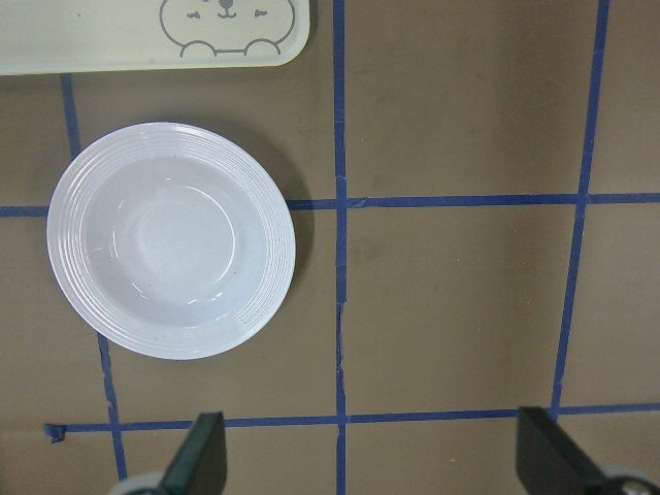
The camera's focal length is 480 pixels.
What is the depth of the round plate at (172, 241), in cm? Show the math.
Real size ~ 22.0 cm
Edge pixels: (47, 240), (294, 240)
Size in pixels = 294 - 47 = 247 px
Depth = focal length * real size / size in pixels = 480 * 22.0 / 247 = 42.8 cm
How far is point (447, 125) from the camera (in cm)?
44.8
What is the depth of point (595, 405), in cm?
53.9
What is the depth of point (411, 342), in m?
0.508
